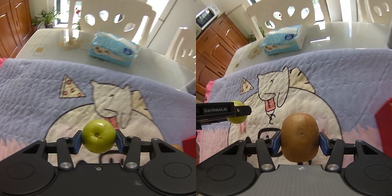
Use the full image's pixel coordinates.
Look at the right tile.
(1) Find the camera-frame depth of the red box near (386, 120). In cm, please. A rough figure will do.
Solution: 13 cm
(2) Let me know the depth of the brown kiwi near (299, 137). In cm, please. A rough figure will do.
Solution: 11 cm
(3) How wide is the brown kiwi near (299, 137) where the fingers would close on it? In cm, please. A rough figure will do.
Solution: 4 cm
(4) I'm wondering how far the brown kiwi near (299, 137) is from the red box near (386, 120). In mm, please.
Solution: 127 mm
